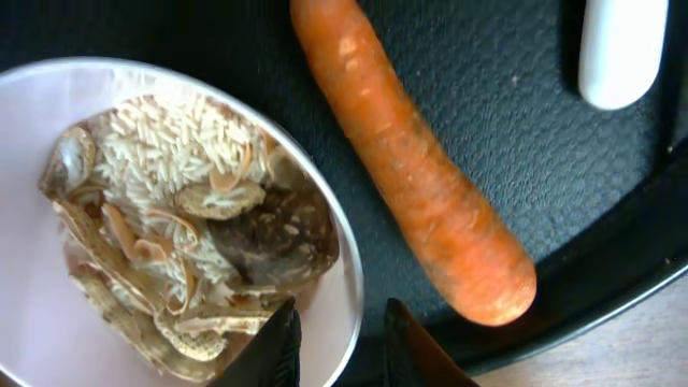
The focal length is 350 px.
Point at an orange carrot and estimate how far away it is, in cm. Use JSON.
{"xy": [476, 262], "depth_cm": 10.7}
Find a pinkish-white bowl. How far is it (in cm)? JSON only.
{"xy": [62, 349], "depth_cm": 11.8}
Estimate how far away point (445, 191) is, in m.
0.10
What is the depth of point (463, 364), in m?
0.14
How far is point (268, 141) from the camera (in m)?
0.10
